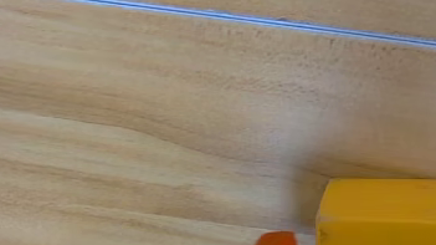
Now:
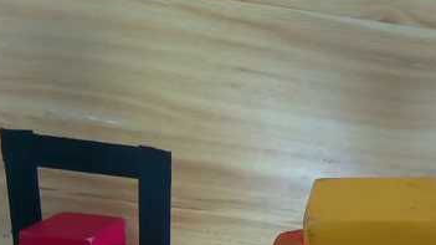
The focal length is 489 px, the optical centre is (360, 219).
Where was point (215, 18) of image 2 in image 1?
out of view
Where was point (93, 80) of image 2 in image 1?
out of view
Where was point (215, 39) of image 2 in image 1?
out of view
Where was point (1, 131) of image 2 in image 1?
out of view
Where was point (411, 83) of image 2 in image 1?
out of view
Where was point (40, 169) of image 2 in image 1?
out of view
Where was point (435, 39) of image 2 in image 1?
out of view
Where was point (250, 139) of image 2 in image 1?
out of view
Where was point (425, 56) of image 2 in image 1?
out of view
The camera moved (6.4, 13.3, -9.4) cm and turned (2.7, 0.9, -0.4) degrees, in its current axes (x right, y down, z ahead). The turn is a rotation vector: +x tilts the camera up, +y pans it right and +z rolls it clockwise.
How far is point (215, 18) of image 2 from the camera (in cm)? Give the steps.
In image 1: out of view, so can't triangulate
Depth by eye ≈ 26.4 cm
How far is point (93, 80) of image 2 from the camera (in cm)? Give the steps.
In image 1: out of view, so can't triangulate
Depth by eye ≈ 27.6 cm
